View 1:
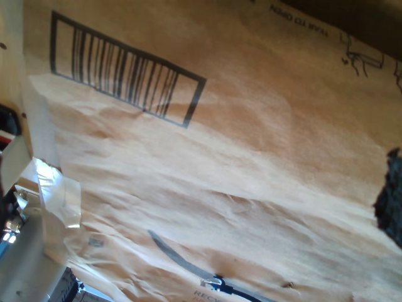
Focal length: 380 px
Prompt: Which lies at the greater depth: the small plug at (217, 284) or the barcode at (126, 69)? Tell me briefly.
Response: It's the small plug.

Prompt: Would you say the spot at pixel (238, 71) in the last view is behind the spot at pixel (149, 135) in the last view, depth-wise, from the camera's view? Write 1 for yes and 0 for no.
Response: 0

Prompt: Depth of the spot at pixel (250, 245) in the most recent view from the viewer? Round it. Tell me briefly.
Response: That's 34 cm.

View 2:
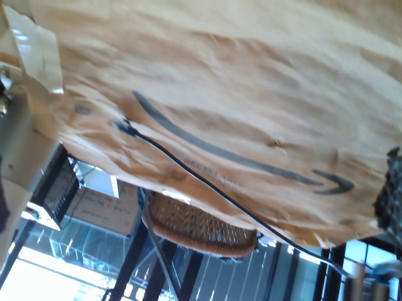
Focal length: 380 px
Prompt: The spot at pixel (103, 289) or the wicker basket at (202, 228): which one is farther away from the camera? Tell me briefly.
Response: The spot at pixel (103, 289) is more distant.

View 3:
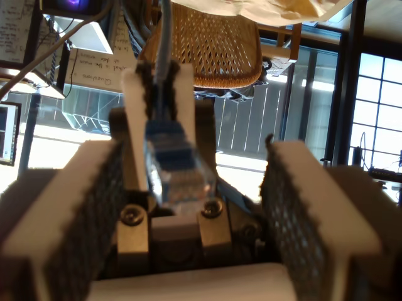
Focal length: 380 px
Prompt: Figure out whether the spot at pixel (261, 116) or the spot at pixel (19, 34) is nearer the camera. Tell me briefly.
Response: That would be the spot at pixel (19, 34).

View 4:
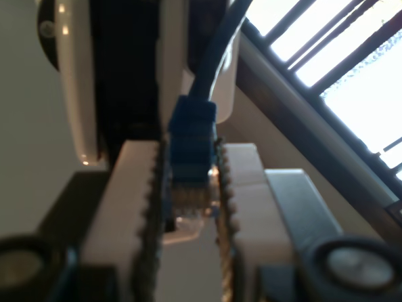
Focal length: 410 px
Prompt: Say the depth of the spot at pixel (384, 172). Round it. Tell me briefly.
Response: I'd say 264 cm.

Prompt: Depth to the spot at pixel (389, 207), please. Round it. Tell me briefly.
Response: Depth: 266 cm.

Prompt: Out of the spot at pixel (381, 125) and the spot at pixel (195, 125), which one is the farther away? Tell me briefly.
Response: I think the spot at pixel (381, 125).

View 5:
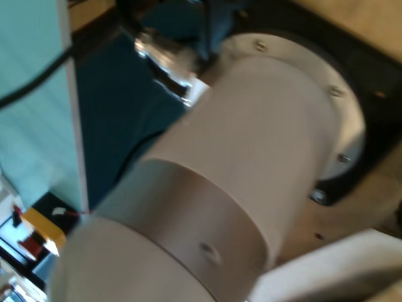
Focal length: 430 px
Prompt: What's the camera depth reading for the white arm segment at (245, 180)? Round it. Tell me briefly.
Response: Maybe 21 cm.

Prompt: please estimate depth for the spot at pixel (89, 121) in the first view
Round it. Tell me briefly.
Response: Around 23 cm.

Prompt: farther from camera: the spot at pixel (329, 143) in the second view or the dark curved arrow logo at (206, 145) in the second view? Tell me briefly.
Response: I'd go with the dark curved arrow logo at (206, 145) in the second view.

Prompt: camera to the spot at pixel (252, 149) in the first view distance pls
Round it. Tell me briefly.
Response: That's 20 cm.

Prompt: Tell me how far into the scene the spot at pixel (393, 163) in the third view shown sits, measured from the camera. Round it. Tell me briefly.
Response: Maybe 318 cm.

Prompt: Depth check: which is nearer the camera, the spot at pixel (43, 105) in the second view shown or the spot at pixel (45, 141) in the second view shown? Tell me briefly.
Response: It looks like the spot at pixel (43, 105) in the second view shown is nearer.

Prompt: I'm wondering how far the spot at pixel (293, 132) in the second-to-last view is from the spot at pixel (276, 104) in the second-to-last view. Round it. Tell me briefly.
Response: ~21 cm

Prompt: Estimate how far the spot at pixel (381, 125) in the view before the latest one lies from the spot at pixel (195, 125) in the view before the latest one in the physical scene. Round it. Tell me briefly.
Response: About 265 cm, straight-line.

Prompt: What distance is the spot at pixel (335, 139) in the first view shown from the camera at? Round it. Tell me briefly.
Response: Its depth is about 18 cm.

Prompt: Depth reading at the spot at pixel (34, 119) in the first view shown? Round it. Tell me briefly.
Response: Around 31 cm.

